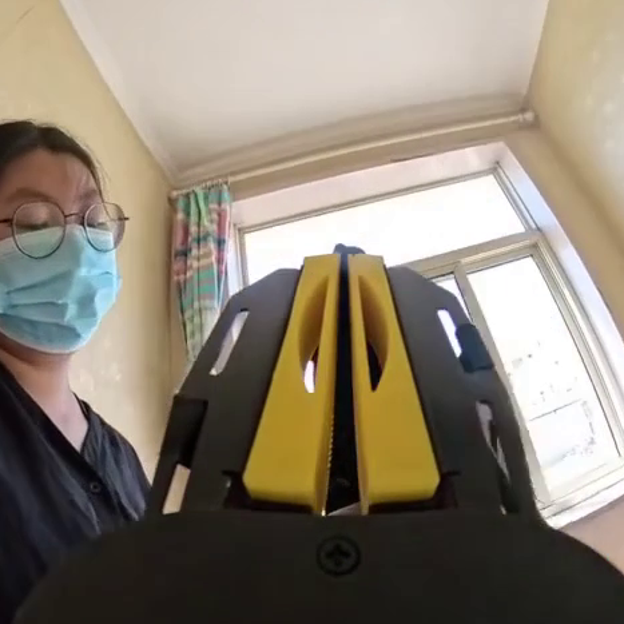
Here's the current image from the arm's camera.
A string stretched from the spot at pixel column 330, row 147 to the spot at pixel column 592, row 222 would measure 1.9 m.
Measured from the camera, the spot at pixel column 444, row 262 is 2.3 m away.
Out of the spot at pixel column 330, row 147 and the spot at pixel column 609, row 138, closest to the camera is the spot at pixel column 609, row 138.
Going straight from the spot at pixel column 446, row 202 to the spot at pixel column 609, row 138 covers 1.2 m.
The photo places the spot at pixel column 249, row 221 at a depth of 3.0 m.
From the lens, the spot at pixel column 446, row 202 is about 2.6 m away.
The distance between the lens and the spot at pixel column 569, row 485 is 1.6 m.
